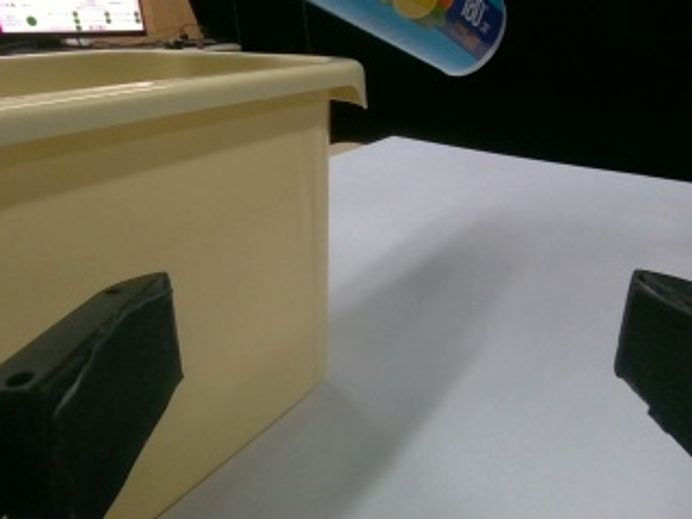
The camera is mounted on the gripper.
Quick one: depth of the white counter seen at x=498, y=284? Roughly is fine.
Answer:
About 33 cm
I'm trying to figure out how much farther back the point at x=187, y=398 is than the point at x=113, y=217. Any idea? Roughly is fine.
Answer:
About 4 cm
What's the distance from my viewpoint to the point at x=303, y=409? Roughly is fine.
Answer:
About 23 cm
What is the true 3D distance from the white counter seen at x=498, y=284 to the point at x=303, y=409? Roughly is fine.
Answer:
About 17 cm
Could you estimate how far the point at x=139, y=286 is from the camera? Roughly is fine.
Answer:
About 8 cm
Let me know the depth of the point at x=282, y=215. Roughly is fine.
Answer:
About 18 cm
